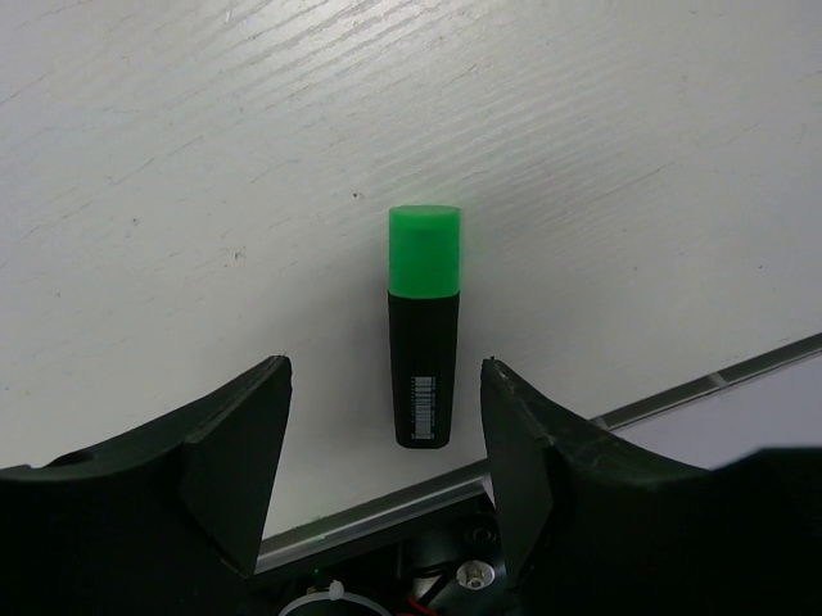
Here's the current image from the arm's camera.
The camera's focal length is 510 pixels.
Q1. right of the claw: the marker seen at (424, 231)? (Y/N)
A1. Y

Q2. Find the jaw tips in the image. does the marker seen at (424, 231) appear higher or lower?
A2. The marker seen at (424, 231) is higher in the image.

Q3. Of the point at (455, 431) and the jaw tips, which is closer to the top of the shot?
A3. The jaw tips are nearer the top of the shot than the point at (455, 431).

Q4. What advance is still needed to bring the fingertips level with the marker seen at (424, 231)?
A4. 5.5 centimeters in the pointing direction.

